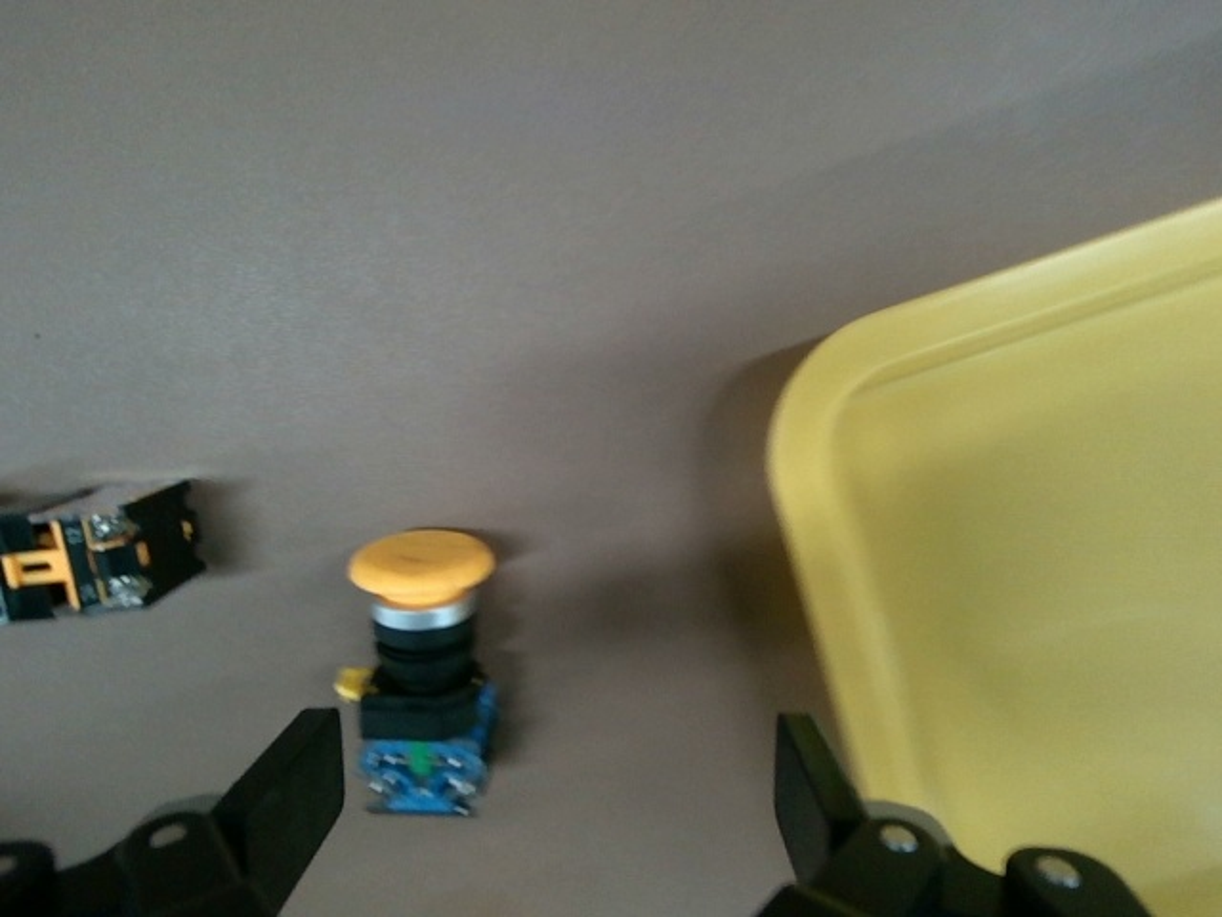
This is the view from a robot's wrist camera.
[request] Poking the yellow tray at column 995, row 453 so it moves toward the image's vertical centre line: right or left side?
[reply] right
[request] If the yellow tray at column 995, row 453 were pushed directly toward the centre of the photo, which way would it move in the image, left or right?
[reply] left
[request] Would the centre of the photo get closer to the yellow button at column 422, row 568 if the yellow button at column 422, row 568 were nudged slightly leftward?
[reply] no
